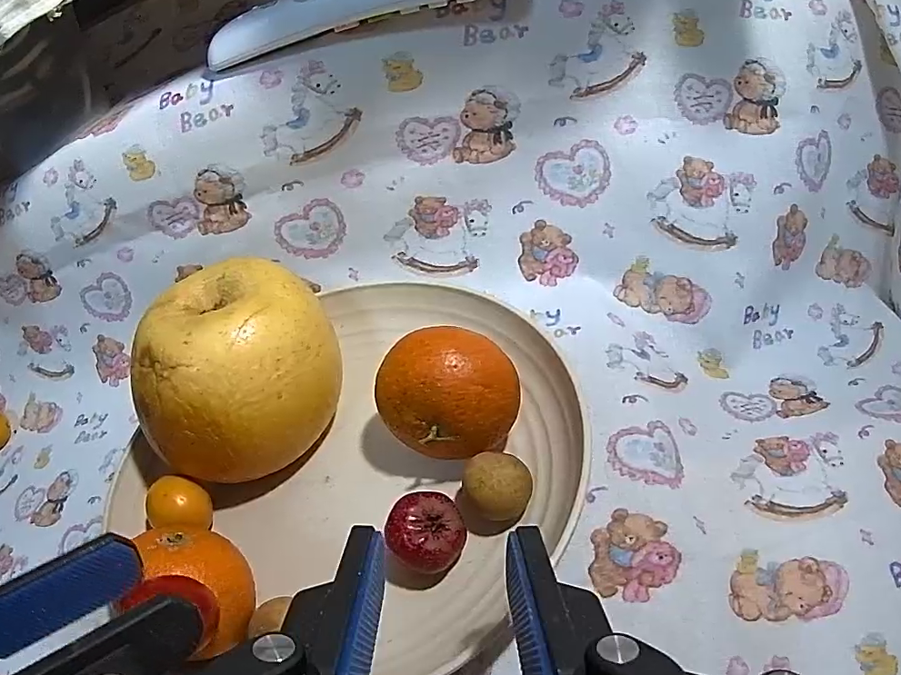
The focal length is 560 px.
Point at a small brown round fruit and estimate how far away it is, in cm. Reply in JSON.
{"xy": [498, 481], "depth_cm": 17.5}
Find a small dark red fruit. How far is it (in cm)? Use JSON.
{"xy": [423, 525], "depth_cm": 17.0}
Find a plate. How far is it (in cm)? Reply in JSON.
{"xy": [291, 521], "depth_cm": 20.5}
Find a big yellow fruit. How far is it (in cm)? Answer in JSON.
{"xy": [235, 349], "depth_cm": 18.0}
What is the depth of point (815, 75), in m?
0.19
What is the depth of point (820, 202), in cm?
23.0
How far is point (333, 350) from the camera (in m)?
0.21
